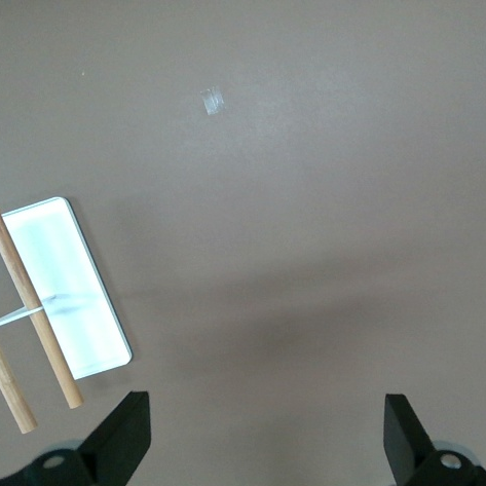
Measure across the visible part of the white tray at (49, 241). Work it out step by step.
Physical span ≈ 24.1 cm
Opposite edges: (33, 204), (103, 370)
Span in pixels = √((103 − 33)² + (370 − 204)²) = 180 px
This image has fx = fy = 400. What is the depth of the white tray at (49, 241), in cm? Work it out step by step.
Distance = focal length × physical span ÷ span in pixels = 400 × 24.1 ÷ 180 = 53.6 cm
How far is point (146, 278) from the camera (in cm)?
53.5
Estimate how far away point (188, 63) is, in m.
0.489
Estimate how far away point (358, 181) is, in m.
0.518
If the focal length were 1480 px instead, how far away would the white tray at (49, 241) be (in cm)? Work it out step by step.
Distance = focal length × physical span ÷ span in pixels = 1480 × 24.1 ÷ 180 = 198.2 cm
